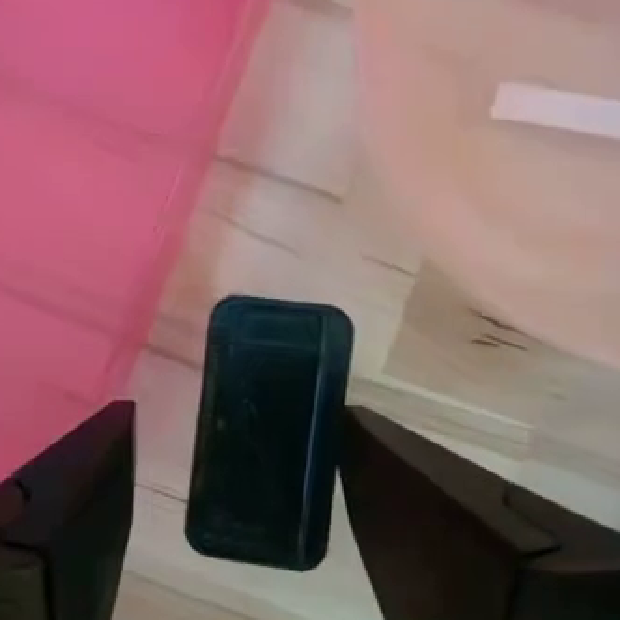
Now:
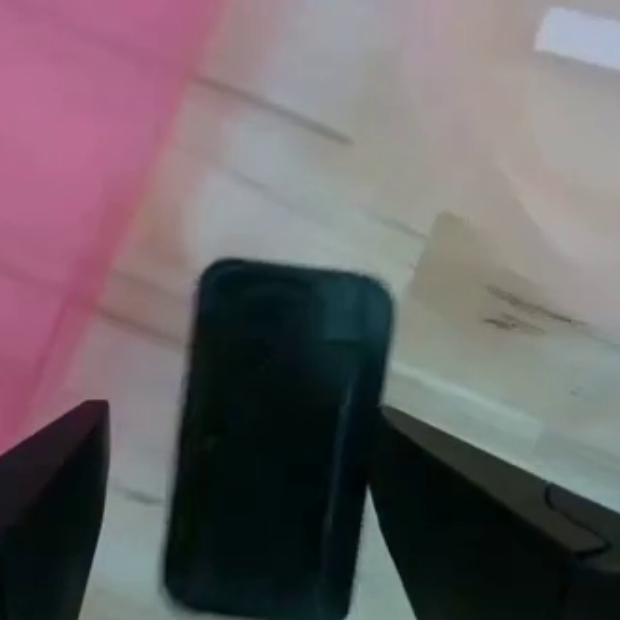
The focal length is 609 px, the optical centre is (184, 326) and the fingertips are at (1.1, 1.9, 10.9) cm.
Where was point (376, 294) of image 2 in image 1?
[340, 318]
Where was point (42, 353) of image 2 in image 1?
[98, 384]
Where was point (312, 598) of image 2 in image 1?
[297, 548]
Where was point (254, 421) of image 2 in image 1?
[249, 410]
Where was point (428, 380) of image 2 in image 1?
[421, 392]
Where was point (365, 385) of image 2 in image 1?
[333, 387]
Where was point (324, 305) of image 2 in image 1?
[298, 328]
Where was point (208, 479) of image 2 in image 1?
[215, 452]
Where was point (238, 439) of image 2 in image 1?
[238, 431]
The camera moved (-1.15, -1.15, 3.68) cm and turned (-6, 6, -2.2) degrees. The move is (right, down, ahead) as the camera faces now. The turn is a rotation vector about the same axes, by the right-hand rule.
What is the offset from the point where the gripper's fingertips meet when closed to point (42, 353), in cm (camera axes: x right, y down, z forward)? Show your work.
Match in image 1: (98, 384)
Lens distortion: small
With the camera's turn undone = (98, 384) rotated by (6, -6, 2.2) degrees = (31, 316)
Disparity in y = 316 - 353 = -37 px
Pixels from centre = 316 - 326 = -10 px
Depth = (focal length · move down - pixels from centre · move ahead) / disparity = (609 · (-1.15) - (-10) · 3.68) / (-37) = (-700.35 - (-36.8)) / (-37) = -663.55 / (-37) = 17.9 cm
Right of the camera = (x - centre x) · depth / focal length = (42 - 184) · 17.9 / 609 = -4.2 cm
Down from the camera = (y - centre y) · depth / focal length = (353 - 326) · 17.9 / 609 = 0.8 cm
Offset = (right, down, depth) - fingertips = (-4.2, 0.8, 17.9) - (1.1, 1.9, 10.9) = (-5.3, -1.1, 7.0) cm
If I closed now, would that point be between the fingertips? no
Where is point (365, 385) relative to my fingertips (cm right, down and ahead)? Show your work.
Match in image 1: (333, 387)
Lens distortion: small
With the camera's turn undone = (333, 387) rotated by (6, -6, 2.2) degrees = (265, 327)
Disparity in x = 265 - 365 = -100 px
Pixels from centre = 265 - 184 = 81 px
Depth = (focal length · move right - pixels from centre · move ahead) / disparity = (609 · (-1.15) - 81 · 3.68) / (-100) = (-700.35 - 298.08) / (-100) = -998.43 / (-100) = 10.0 cm
Right of the camera = (x - centre x) · depth / focal length = (365 - 184) · 10.0 / 609 = 3.0 cm
Down from the camera = (y - centre y) · depth / focal length = (385 - 326) · 10.0 / 609 = 1.0 cm
Offset = (right, down, depth) - fingertips = (3.0, 1.0, 10.0) - (1.1, 1.9, 10.9) = (1.9, -0.9, -0.9) cm
If I closed now, would that point be between the fingertips? maybe
